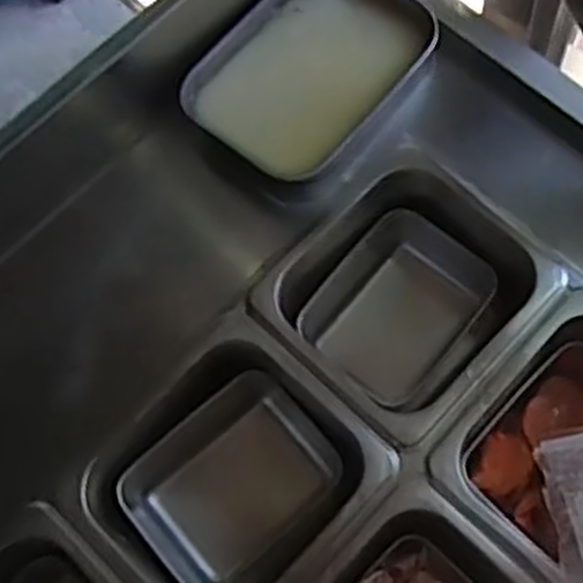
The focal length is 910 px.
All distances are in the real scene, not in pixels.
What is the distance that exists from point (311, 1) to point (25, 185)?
1.683 feet

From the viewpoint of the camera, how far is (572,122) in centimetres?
64.8

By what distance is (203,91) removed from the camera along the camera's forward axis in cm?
66.2

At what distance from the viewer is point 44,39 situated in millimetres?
1741

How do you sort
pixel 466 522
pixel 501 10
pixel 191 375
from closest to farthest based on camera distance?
pixel 466 522 → pixel 191 375 → pixel 501 10

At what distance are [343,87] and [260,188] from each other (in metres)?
0.100

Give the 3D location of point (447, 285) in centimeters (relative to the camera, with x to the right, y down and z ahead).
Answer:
(12.4, -0.5, 71.8)

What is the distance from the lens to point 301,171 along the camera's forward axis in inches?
25.50

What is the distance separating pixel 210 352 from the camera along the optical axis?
63.7 cm

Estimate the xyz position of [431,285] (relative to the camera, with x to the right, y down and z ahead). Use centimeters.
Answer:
(11.1, -0.5, 72.1)

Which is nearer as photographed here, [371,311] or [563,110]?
[563,110]

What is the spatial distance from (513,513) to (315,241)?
23.4 cm

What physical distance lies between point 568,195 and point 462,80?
0.403 feet

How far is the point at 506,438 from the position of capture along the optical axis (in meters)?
0.636

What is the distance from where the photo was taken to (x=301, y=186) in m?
0.653

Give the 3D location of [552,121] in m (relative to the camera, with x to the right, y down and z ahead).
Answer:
(0.192, -0.125, 0.655)

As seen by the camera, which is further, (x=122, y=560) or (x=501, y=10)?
(x=501, y=10)

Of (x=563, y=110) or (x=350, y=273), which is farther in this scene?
(x=350, y=273)

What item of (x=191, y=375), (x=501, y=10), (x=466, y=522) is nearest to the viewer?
(x=466, y=522)

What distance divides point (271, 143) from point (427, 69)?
138 millimetres

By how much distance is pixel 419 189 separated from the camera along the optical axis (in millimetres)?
649

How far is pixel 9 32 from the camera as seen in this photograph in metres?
1.698

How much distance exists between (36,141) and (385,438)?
2.174ft
